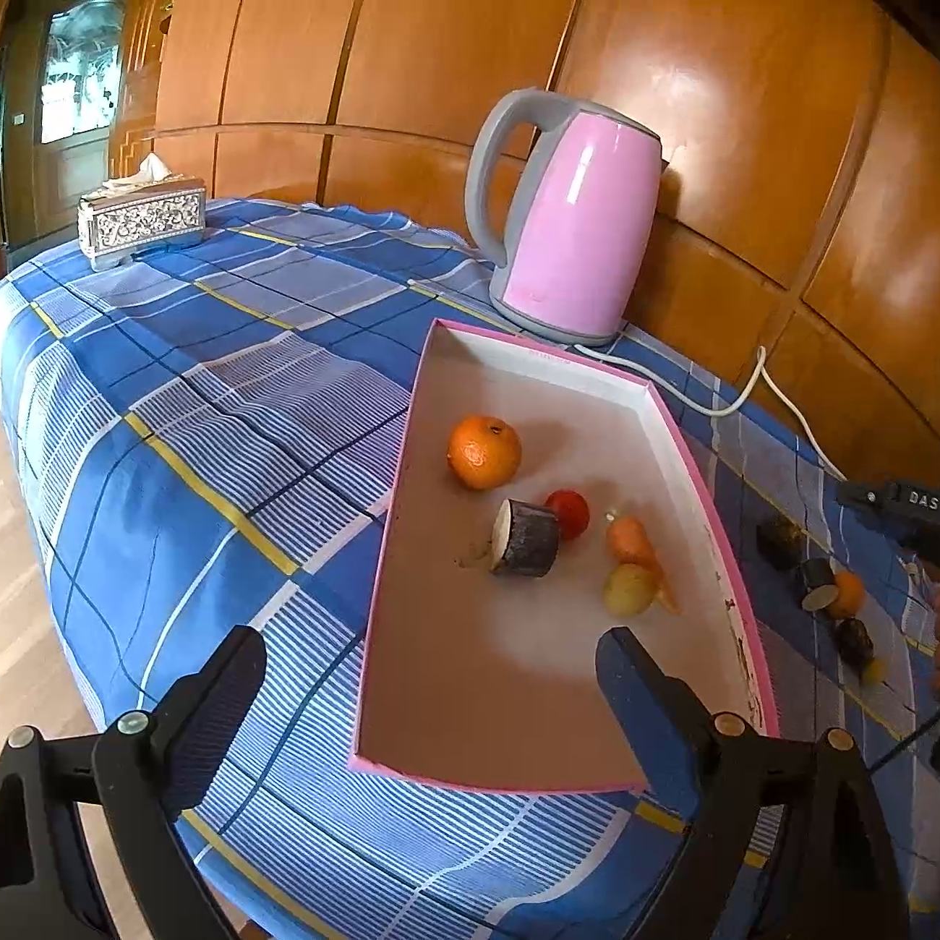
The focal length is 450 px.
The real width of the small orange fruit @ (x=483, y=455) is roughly thirty-eight millimetres.
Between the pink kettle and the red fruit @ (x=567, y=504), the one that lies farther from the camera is the pink kettle.
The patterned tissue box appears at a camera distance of three hundred sixty-one millimetres.
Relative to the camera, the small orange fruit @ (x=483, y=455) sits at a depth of two hundred eighteen millimetres.
